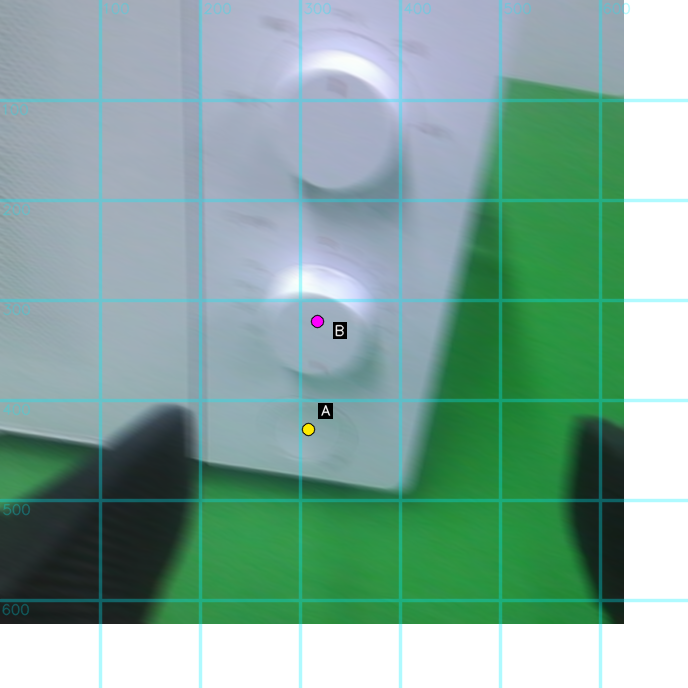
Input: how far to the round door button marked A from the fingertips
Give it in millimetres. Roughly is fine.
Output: 148
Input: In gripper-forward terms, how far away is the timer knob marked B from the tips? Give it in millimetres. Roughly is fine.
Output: 100
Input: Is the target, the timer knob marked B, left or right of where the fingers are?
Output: left
